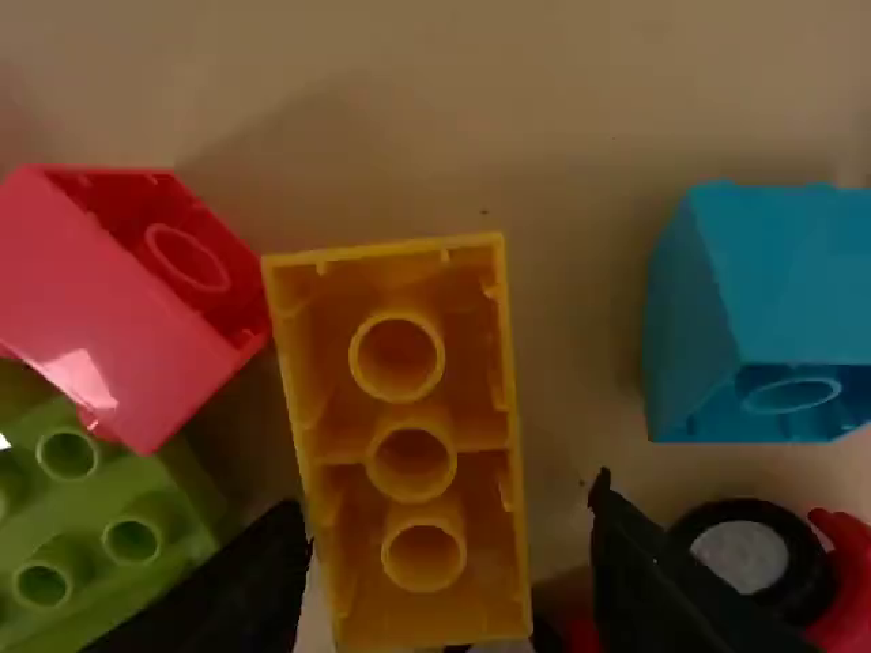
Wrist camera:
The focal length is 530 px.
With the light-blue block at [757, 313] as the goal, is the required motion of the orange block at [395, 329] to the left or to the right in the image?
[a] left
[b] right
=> [b] right
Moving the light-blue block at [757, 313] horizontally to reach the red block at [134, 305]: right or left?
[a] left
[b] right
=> [a] left
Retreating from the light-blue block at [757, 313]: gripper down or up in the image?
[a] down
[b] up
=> [a] down
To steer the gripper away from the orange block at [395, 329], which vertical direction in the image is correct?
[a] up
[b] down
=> [b] down
